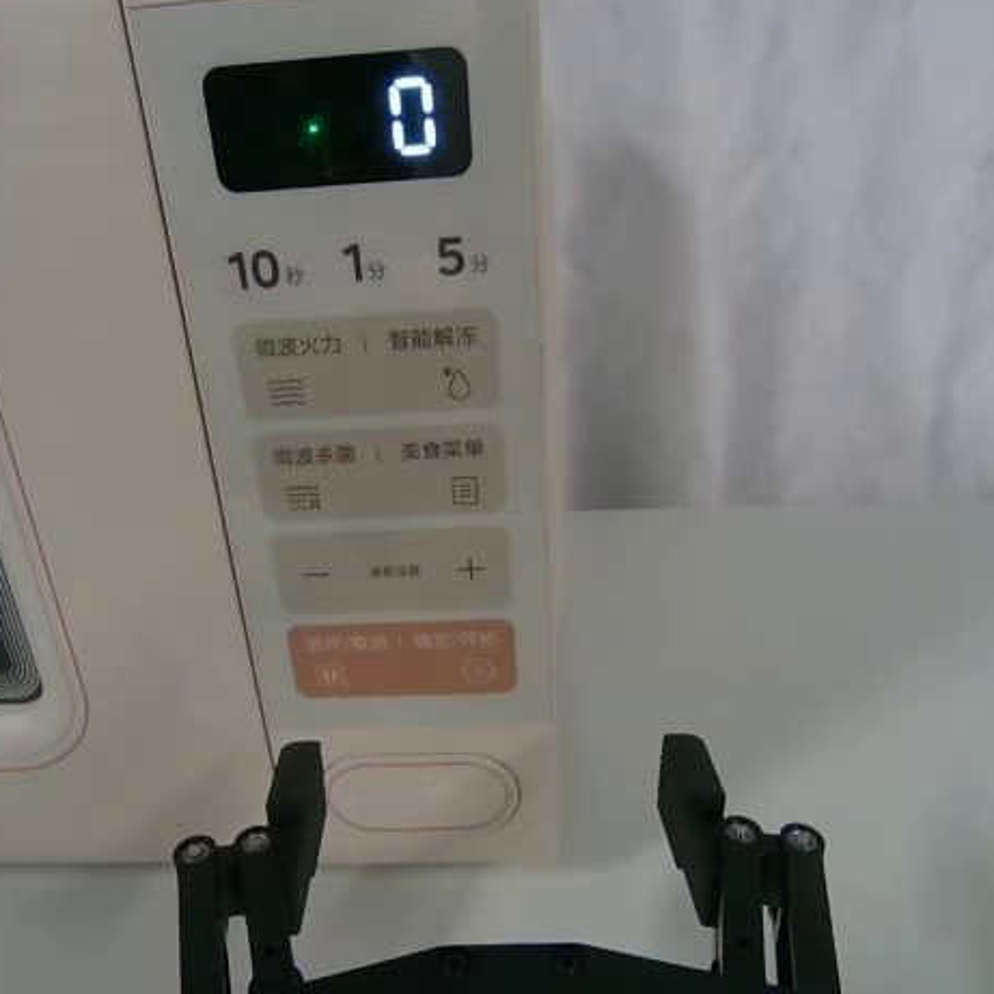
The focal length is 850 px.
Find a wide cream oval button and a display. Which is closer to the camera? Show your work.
Wide cream oval button: pixel (393, 790), depth ~ 24.0 cm
Display: pixel (374, 115), depth ~ 16.8 cm
Comparison: 16.8 < 24.0
Closer: display
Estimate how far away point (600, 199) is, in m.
0.498
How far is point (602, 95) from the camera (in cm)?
47.8
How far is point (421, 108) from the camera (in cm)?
16.7
